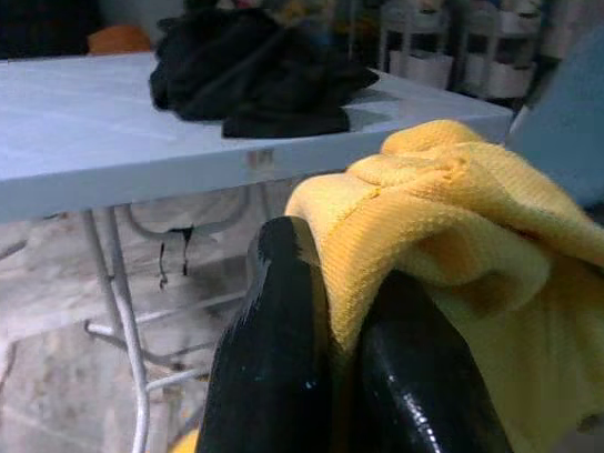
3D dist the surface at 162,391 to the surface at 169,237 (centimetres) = 37.9
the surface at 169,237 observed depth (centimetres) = 90.9
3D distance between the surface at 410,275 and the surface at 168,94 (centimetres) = 51.2
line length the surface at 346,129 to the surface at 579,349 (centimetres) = 42.4
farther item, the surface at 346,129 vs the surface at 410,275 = surface at 346,129
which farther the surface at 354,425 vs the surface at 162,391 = surface at 162,391
